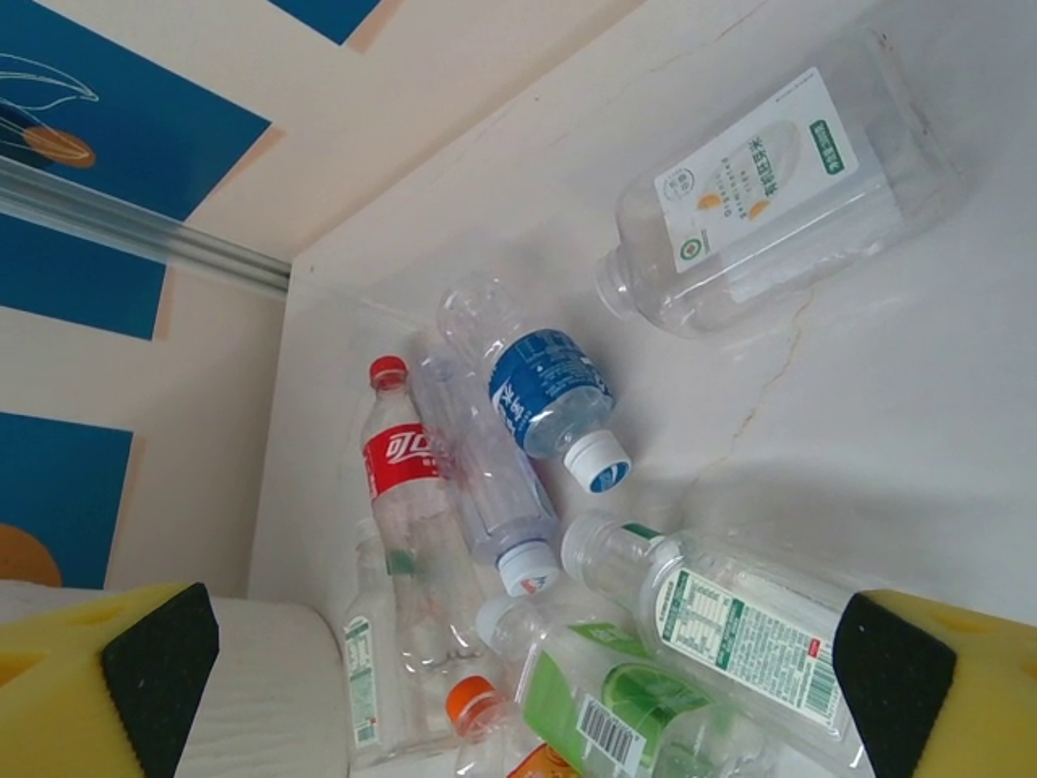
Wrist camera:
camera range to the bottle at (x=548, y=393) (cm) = 34.3
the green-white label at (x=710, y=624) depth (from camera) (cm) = 24.3
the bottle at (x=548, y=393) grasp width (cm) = 5.8
